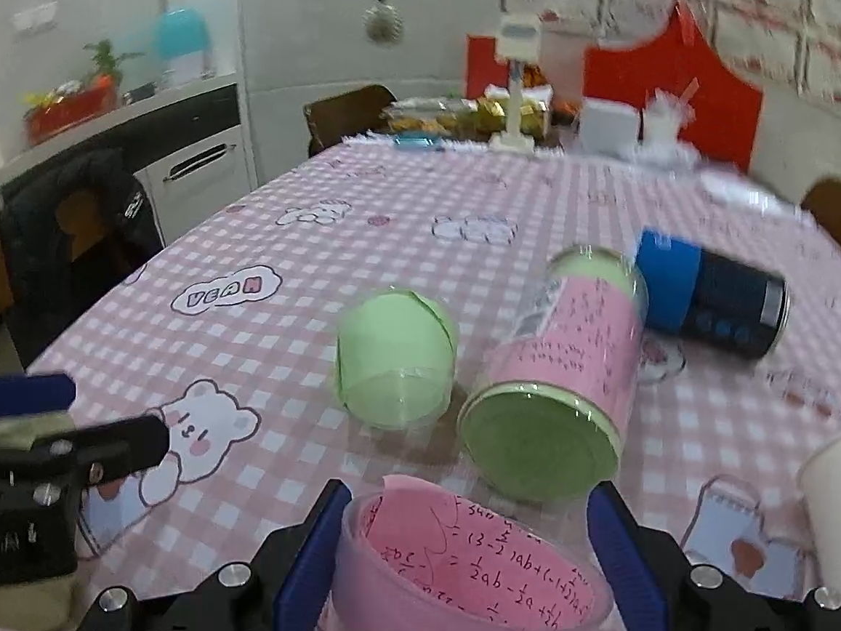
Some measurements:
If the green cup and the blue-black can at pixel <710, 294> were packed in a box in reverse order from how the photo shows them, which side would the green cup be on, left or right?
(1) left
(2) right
(2)

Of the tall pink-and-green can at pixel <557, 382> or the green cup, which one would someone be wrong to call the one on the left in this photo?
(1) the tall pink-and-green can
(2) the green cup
(1)

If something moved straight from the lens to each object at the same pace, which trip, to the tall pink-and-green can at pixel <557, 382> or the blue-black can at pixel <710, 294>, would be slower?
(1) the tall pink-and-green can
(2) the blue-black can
(2)

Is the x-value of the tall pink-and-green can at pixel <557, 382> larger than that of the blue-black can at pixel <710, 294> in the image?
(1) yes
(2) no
(2)

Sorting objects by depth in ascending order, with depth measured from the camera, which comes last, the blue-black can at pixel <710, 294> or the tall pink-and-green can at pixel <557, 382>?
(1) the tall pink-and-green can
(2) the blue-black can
(2)

